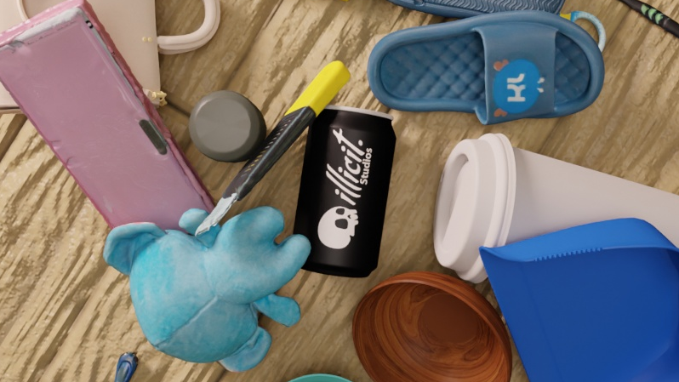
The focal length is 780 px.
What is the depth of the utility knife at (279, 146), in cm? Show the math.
Opposite edges: (344, 64), (195, 235)
Real size across the line of sight ≈ 19.0 cm
Size in the image = √((344 − 195)² + (235 − 64)²) = 227 px
Depth = focal length × real size ÷ size in the image = 780 × 19.0 ÷ 227 = 65.3 cm
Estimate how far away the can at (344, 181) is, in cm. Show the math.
Opposite edges: (354, 107), (328, 274)
Real size across the line of sight ≈ 15.3 cm
Size in the image = √((354 − 328)² + (274 − 107)²) = 169 px
Depth = focal length × real size ÷ size in the image = 780 × 15.3 ÷ 169 = 70.6 cm
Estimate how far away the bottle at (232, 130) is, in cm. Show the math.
Opposite edges: (188, 127), (266, 127)
Real size across the line of sight ≈ 6.9 cm
Size in the image = 266 − 188 = 78 px
Depth = focal length × real size ÷ size in the image = 780 × 6.9 ÷ 78 = 69.0 cm
